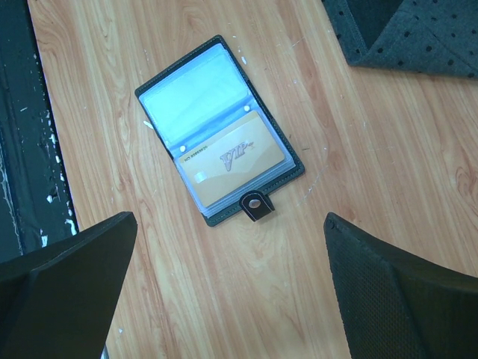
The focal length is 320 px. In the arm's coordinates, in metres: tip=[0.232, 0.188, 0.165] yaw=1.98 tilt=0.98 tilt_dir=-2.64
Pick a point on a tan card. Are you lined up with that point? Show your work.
Tan card: at (240, 151)
Spot straight below the gripper: (252, 216)
Gap right in the picture ~ -0.011 m
Gap up in the picture ~ 0.058 m
Picture right, in the arm's axes = (cos(yaw), sin(yaw)) = (cos(1.98), sin(1.98)) = (-0.398, 0.917)
Picture up, in the arm's axes = (-sin(yaw), cos(yaw)) = (-0.917, -0.398)
Move = gap right * picture right + gap up * picture up = -0.011 * (-0.398, 0.917) + 0.058 * (-0.917, -0.398) = (-0.049, -0.033) m
Goal = tip + move = (0.232, 0.188) + (-0.049, -0.033) = (0.183, 0.155) m
Distance to move = sqrt((-0.049)**2 + (-0.033)**2) = 0.059 m
Lined up (within 0.02 m)? 0.059 >= 0.02, so no
